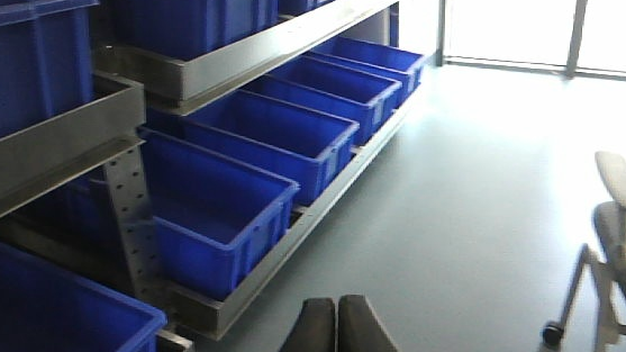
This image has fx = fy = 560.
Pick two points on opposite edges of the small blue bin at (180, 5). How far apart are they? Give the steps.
True size ≈ 36.3 cm
Endpoints: (109, 4), (276, 8)
Size in the image = √((276 - 109)² + (8 - 4)²) = 167 px
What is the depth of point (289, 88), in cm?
213.9
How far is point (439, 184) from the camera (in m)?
2.273
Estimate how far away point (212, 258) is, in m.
1.238
